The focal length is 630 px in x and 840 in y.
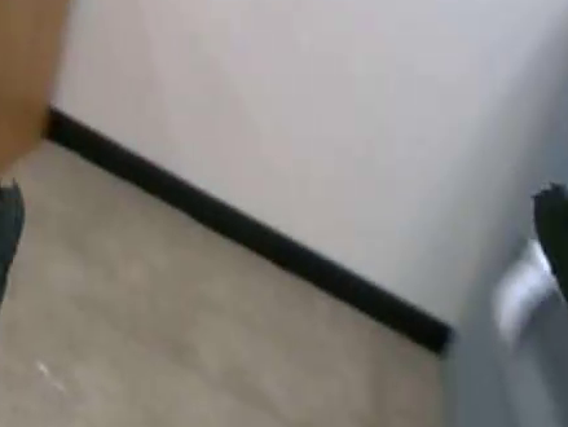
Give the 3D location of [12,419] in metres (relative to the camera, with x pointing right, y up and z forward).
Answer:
(-0.306, -0.174, 0.684)

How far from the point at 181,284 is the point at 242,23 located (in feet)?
1.19

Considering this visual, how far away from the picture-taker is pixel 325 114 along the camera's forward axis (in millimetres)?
1130

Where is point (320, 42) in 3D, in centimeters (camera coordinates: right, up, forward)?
(6.0, 22.3, 110.3)

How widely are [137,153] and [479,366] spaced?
0.67 meters

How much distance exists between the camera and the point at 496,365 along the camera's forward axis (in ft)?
2.78

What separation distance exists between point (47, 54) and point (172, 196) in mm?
299

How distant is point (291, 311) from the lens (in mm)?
1097

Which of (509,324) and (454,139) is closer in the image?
(509,324)

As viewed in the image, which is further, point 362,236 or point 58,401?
point 362,236

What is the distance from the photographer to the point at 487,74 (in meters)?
1.08

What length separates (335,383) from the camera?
1.00m

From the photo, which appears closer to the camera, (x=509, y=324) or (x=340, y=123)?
(x=509, y=324)

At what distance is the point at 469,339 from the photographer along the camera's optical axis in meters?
1.02

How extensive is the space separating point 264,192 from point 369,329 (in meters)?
0.27

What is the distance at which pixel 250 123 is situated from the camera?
1150 millimetres

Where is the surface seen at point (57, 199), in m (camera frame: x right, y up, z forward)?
(-0.389, 0.017, 1.051)

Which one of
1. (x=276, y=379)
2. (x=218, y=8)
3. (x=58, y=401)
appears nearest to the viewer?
(x=58, y=401)

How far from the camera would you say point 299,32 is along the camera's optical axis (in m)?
1.10

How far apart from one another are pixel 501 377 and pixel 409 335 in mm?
384

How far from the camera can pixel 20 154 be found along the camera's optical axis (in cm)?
110.3

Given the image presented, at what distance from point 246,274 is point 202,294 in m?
0.12

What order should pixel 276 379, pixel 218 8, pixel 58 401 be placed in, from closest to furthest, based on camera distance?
pixel 58 401, pixel 276 379, pixel 218 8
